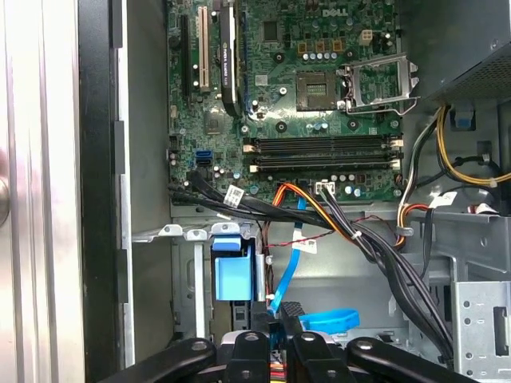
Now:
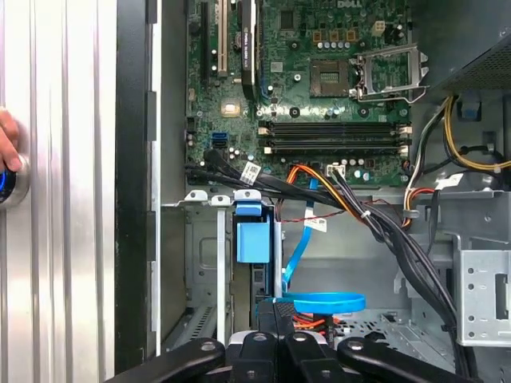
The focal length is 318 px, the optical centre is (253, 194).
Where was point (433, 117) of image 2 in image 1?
[425, 128]
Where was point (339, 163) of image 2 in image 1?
[329, 180]
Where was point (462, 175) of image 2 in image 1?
[456, 193]
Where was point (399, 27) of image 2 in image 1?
[387, 36]
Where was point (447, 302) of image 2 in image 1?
[443, 331]
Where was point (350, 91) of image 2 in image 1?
[338, 103]
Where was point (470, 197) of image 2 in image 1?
[465, 220]
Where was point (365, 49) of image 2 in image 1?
[352, 59]
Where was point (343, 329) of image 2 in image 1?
hidden
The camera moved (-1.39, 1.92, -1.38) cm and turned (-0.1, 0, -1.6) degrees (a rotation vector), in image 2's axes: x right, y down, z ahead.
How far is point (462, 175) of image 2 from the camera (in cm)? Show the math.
Same point in image 1: (456, 193)
Lens distortion: small
With the camera's turn undone = (456, 193) rotated by (0.1, 0, 1.6) degrees = (456, 198)
Shift in y = 198 - 175 = 23 px
Pixels from centre = 198 - 194 = 4 px
Depth = (focal length × move down - pixels from centre × move ahead) / shift = (318 × 1.92 - 4 × (-1.38)) / 23 = (610.56 - (-5.52)) / 23 = 616.08 / 23 = 26.8 cm
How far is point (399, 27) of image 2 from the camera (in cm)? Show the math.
Same point in image 1: (387, 36)
Lens distortion: small
With the camera's turn undone = (387, 36) rotated by (0.1, 0, 1.6) degrees = (391, 39)
Shift in y = 39 - 27 = 12 px
Pixels from centre = 39 - 194 = -155 px
Depth = (focal length × move down - pixels from centre × move ahead) / shift = (318 × 1.92 - (-155) × (-1.38)) / 12 = (610.56 - 213.9) / 12 = 396.66 / 12 = 33.1 cm
